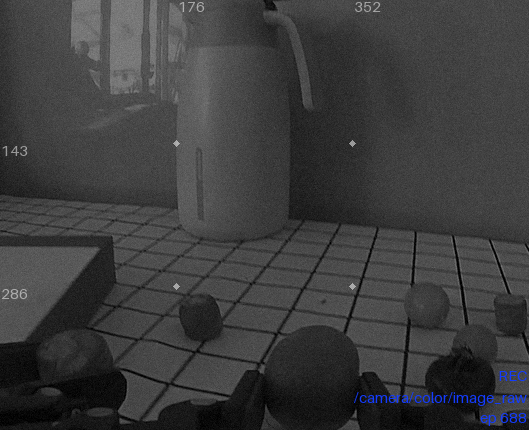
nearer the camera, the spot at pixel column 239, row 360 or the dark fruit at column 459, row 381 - the dark fruit at column 459, row 381
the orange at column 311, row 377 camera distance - 129mm
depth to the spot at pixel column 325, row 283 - 423mm
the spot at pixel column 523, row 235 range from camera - 548mm
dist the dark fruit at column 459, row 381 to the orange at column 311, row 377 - 154mm
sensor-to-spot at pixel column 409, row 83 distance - 556mm
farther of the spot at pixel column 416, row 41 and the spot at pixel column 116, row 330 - the spot at pixel column 416, row 41
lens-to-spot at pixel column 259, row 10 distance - 478mm
